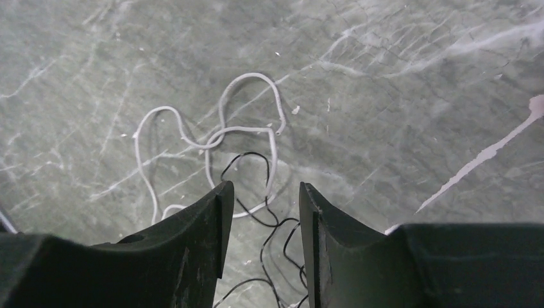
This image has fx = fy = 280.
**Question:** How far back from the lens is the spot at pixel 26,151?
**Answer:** The range from the camera to the spot at pixel 26,151 is 291 millimeters.

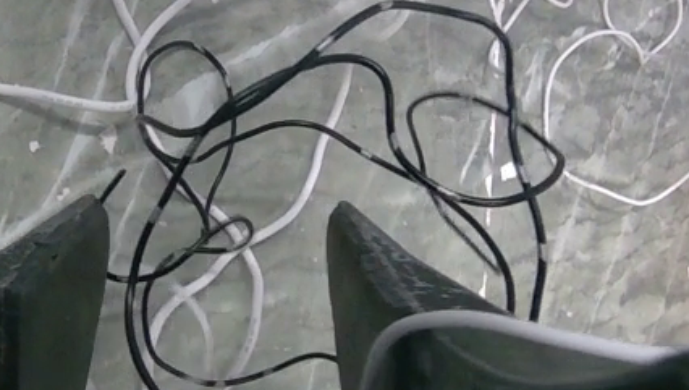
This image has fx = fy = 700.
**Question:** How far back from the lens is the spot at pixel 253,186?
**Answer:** The range from the camera to the spot at pixel 253,186 is 204 millimeters.

